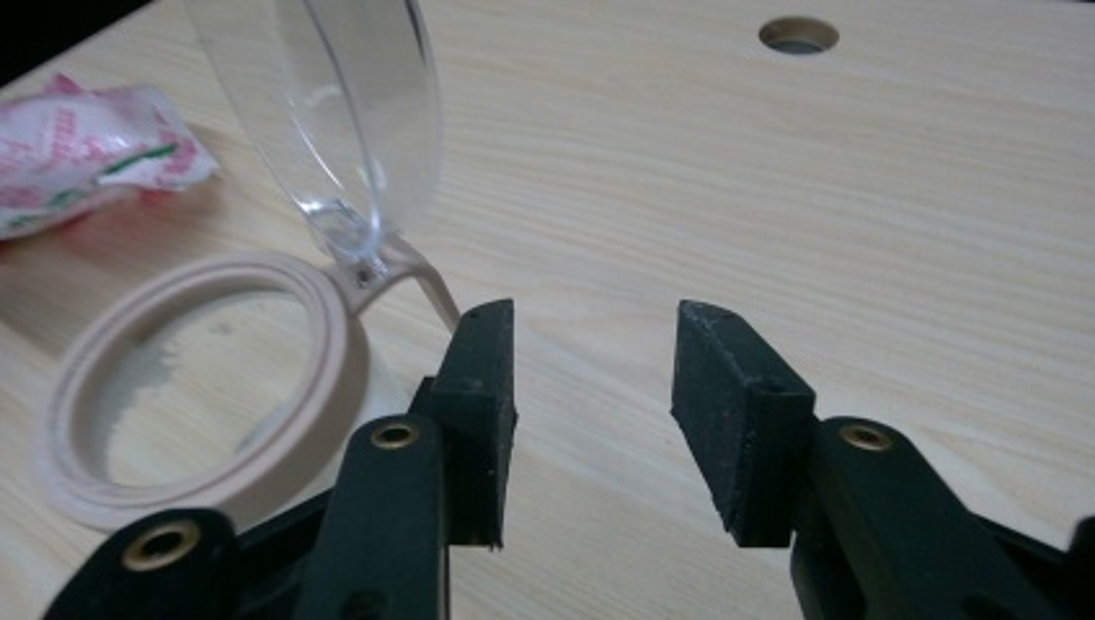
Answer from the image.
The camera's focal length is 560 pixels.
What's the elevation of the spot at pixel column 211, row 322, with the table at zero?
75 mm
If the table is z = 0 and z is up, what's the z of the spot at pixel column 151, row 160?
46 mm
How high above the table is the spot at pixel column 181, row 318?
81 mm
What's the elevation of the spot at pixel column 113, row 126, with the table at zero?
49 mm
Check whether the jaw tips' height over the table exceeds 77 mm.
yes
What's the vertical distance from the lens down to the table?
205 mm
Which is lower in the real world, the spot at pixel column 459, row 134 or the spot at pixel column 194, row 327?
the spot at pixel column 459, row 134
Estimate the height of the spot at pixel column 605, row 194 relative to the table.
0 mm
